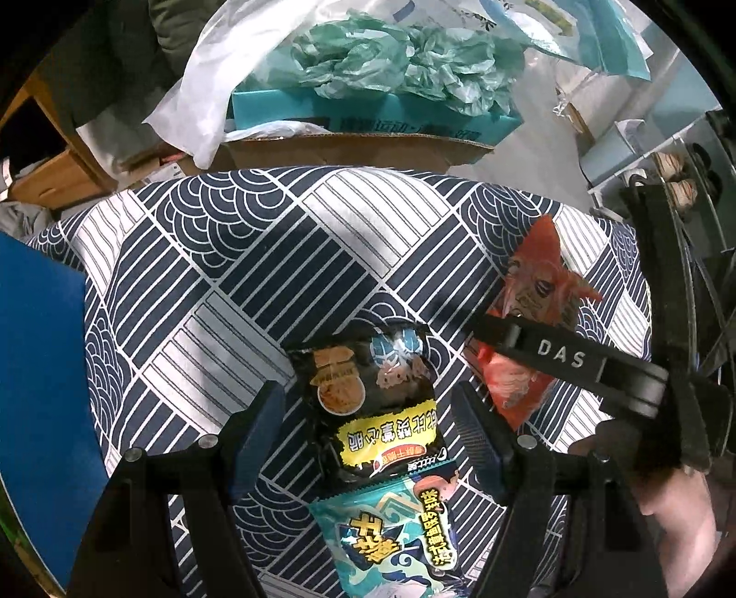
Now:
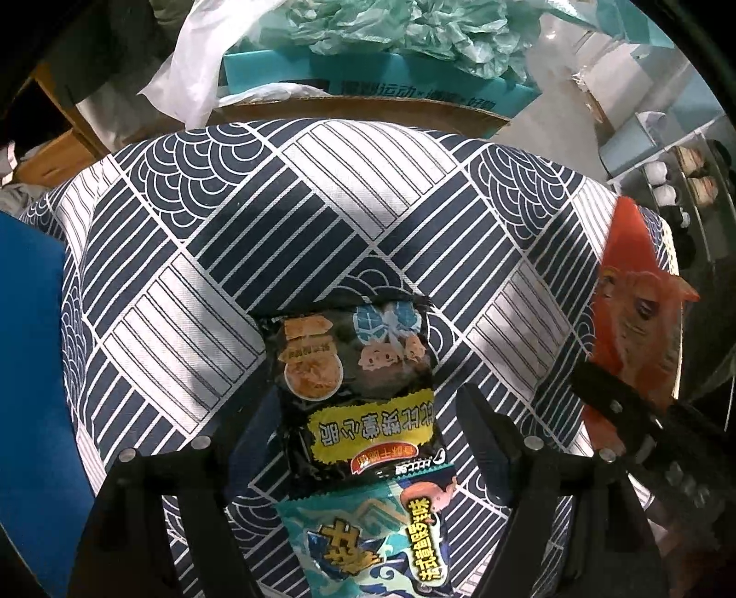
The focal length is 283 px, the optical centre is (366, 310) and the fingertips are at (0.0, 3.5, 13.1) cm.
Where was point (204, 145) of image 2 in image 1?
[228, 190]
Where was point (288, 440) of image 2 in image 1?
[320, 449]
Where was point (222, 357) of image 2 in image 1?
[258, 382]
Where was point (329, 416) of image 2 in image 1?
[356, 426]
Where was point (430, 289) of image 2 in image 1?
[429, 316]
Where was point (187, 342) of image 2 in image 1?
[225, 370]
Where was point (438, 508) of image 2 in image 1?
[445, 497]
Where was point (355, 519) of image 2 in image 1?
[377, 511]
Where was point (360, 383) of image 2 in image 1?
[379, 398]
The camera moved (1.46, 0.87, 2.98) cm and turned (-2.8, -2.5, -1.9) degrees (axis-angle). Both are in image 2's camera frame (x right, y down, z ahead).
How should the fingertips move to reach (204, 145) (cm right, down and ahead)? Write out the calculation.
In image 1: (228, 190)
Lens distortion: too large to triangulate
Depth ≈ 12.0 cm
Right of the camera ≈ -9.2 cm
Down from the camera ≈ -9.3 cm
From the fingertips = (right, down, depth) - fingertips = (-9.2, -9.3, 12.0) - (0.0, 3.5, 13.1) = (-9.2, -12.8, -1.1) cm
Would closing now pinch that exact spot? no
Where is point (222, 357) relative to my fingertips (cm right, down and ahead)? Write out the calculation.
In image 1: (258, 382)
Lens distortion: too large to triangulate
Depth ≈ 12.8 cm
Right of the camera ≈ -7.2 cm
Down from the camera ≈ 2.4 cm
From the fingertips = (right, down, depth) - fingertips = (-7.2, 2.4, 12.8) - (0.0, 3.5, 13.1) = (-7.2, -1.1, -0.3) cm
Would closing now pinch that exact spot? no
